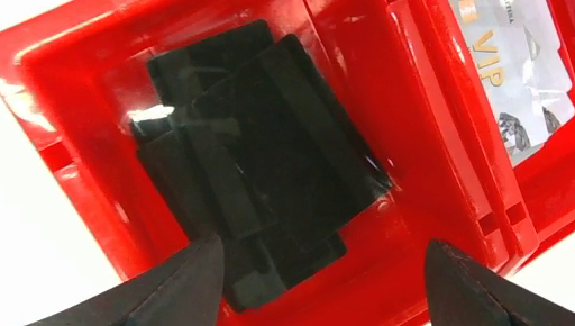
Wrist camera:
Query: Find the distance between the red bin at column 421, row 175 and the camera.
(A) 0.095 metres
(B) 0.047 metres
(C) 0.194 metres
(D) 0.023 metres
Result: C
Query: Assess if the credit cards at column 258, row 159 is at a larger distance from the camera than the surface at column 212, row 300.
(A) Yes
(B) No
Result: A
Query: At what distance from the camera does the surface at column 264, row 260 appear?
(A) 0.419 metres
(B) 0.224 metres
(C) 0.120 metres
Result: B
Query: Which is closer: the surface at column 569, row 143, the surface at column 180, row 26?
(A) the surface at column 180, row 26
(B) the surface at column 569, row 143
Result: A
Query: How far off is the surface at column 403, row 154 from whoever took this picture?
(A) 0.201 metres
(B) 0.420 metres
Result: A
